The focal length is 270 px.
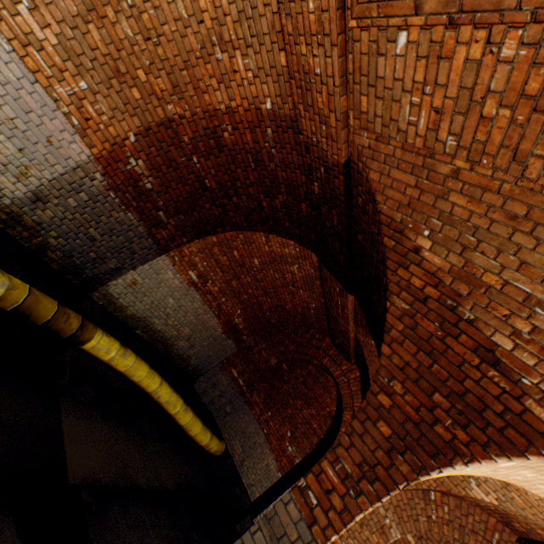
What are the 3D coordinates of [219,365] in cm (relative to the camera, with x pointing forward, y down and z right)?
(877, 300, -168)

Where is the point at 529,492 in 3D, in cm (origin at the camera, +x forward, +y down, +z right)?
(392, 318, 372)

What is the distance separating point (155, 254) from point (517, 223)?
213 inches

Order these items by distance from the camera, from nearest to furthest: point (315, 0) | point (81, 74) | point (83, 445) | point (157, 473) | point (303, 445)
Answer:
1. point (315, 0)
2. point (81, 74)
3. point (83, 445)
4. point (157, 473)
5. point (303, 445)

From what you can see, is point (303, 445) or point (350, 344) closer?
point (350, 344)

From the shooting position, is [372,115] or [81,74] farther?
[81,74]

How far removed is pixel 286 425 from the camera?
25.8 feet

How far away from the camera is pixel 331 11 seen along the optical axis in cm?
221

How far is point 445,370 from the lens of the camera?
2.44 m

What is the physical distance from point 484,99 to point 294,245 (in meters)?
4.12

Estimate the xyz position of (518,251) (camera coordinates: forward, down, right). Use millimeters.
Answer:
(2012, -154, 1826)

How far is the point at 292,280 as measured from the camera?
6.84 m

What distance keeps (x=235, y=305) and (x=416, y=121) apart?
6.20 m

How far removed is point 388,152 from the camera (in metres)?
2.63

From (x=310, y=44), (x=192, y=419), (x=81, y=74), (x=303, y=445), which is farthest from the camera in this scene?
(x=303, y=445)

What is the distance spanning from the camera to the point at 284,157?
4191 mm

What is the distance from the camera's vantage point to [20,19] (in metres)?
3.00

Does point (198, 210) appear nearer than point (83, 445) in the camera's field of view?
No

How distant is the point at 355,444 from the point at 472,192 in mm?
2454

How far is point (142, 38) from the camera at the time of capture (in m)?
3.41

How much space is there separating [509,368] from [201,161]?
4755 mm

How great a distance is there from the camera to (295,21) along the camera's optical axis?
8.45 feet

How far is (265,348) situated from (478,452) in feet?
23.1
